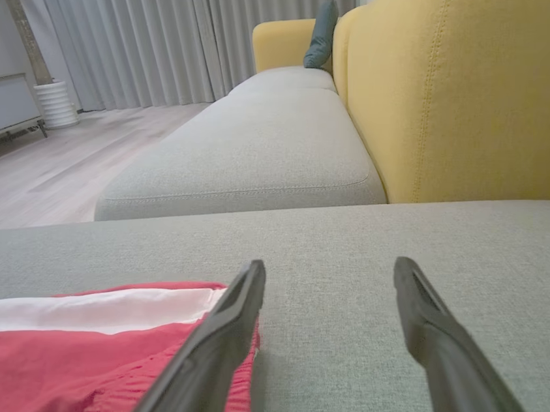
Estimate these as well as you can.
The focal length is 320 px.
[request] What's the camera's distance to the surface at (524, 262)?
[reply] Roughly 254 mm.
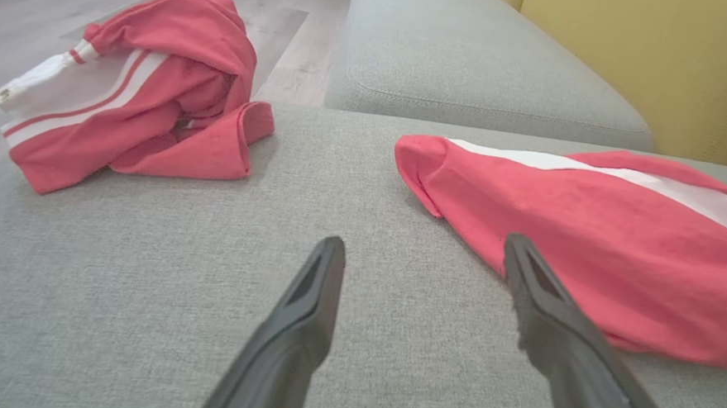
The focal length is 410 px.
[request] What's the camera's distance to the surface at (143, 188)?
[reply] Roughly 293 mm.
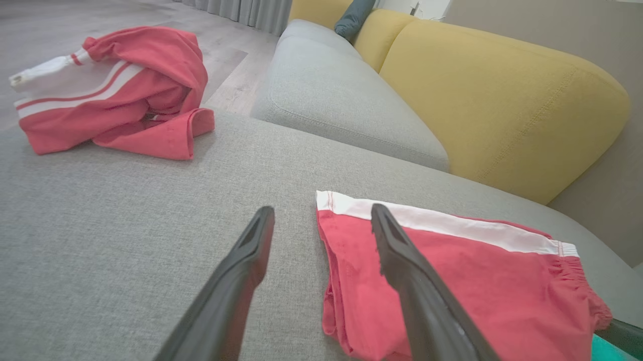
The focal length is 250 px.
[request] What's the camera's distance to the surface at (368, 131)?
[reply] Roughly 613 mm.
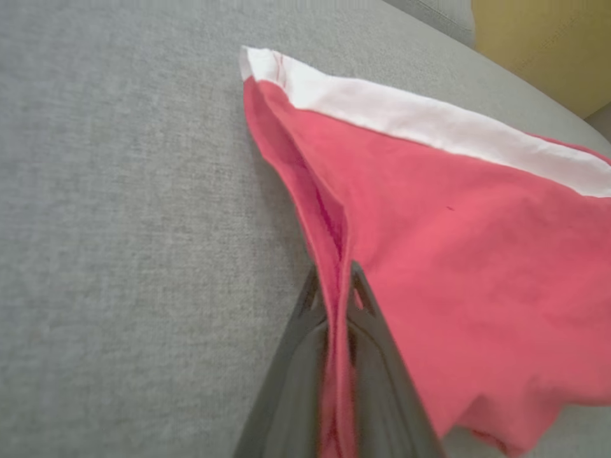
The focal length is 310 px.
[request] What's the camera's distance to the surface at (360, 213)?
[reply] Roughly 122 mm.
